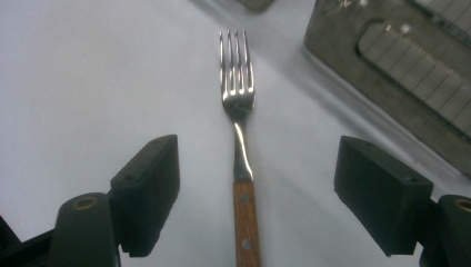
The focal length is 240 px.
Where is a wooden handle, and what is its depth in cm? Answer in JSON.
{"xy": [248, 247], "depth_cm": 14.7}
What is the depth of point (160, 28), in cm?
19.5
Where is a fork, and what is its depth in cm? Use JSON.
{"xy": [238, 89], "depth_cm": 17.8}
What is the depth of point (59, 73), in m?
0.195
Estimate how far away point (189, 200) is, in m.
0.165
